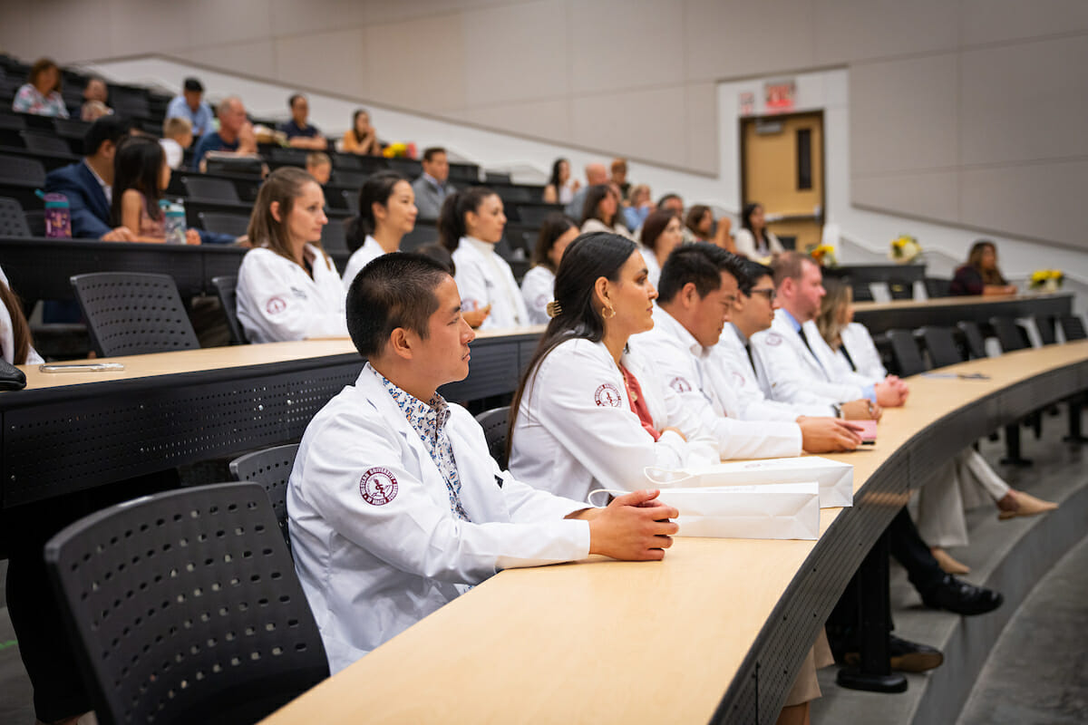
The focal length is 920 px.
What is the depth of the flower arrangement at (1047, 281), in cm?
776.6
